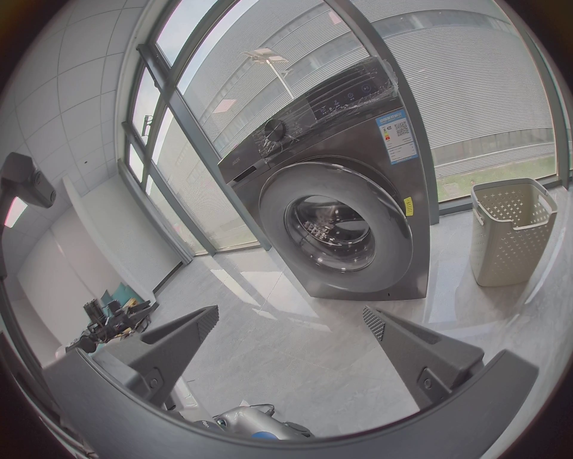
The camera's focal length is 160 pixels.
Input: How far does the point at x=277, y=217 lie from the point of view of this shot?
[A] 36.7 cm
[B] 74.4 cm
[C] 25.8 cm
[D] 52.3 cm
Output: [D] 52.3 cm
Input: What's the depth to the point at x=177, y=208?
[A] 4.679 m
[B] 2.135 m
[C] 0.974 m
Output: [B] 2.135 m
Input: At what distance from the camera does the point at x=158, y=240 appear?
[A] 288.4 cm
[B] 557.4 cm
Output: [A] 288.4 cm
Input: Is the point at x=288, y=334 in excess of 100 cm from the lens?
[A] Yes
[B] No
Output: [B] No
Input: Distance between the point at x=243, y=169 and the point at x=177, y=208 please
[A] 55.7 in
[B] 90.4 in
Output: [B] 90.4 in
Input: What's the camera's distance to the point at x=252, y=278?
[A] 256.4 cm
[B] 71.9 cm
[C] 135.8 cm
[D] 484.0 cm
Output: [C] 135.8 cm
